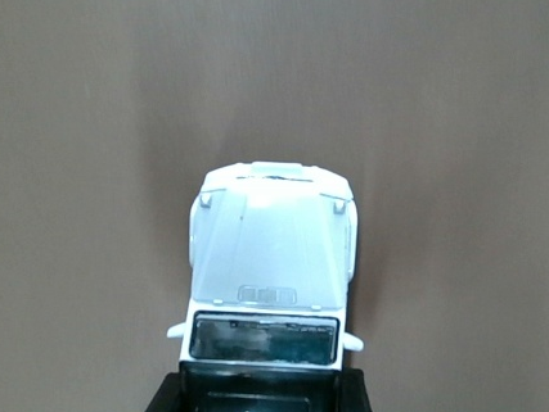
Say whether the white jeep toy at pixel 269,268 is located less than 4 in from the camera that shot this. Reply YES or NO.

NO

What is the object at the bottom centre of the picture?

It is a white toy car with a dark windshield.

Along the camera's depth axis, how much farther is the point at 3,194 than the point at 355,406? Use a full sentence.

With the point at 355,406 set to zero depth, the point at 3,194 sits at 1.5 in.

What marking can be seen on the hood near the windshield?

There is a small vent-like panel divided into sections.

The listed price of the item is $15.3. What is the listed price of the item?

$15.3

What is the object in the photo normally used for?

playing with

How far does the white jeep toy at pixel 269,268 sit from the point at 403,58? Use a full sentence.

Measured point to point, the point at 403,58 and the white jeep toy at pixel 269,268 are 3.1 in apart.

